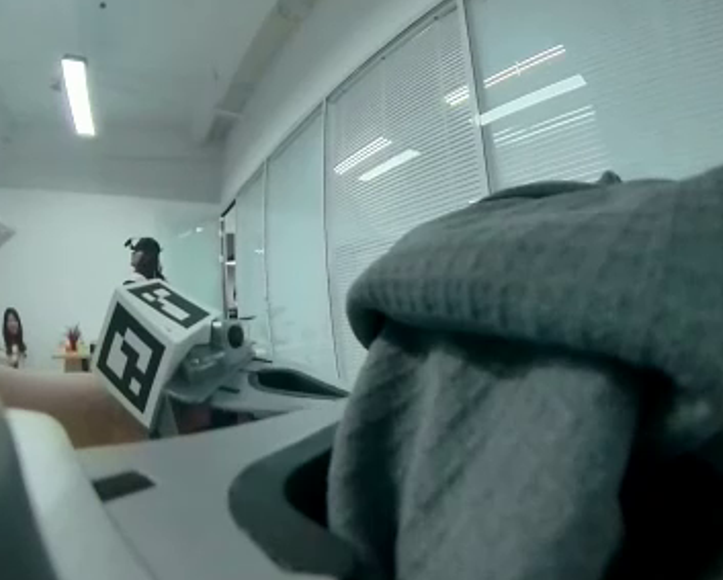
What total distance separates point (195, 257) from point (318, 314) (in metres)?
3.022

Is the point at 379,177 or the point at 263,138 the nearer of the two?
the point at 379,177

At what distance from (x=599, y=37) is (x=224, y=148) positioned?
473.4 cm

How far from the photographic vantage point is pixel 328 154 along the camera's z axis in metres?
1.757

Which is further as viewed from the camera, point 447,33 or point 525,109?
point 447,33

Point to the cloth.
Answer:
(574, 357)

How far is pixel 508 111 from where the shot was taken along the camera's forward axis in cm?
81.9

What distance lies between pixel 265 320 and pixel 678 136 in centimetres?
289.6

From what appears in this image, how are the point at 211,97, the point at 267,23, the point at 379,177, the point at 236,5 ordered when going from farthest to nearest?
the point at 211,97, the point at 267,23, the point at 236,5, the point at 379,177

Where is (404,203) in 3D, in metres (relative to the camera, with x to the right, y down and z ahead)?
(0.166, -0.353, 1.241)

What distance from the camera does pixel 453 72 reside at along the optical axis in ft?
3.206

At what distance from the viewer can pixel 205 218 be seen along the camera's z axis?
13.920ft

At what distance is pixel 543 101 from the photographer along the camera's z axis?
2.339ft

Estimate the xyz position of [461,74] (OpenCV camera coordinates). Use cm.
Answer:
(32.9, -80.7, 94.5)

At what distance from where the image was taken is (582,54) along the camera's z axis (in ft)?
1.904

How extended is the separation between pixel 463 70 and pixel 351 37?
102.0 centimetres

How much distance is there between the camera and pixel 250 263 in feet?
10.040

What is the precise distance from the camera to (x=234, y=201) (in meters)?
3.738
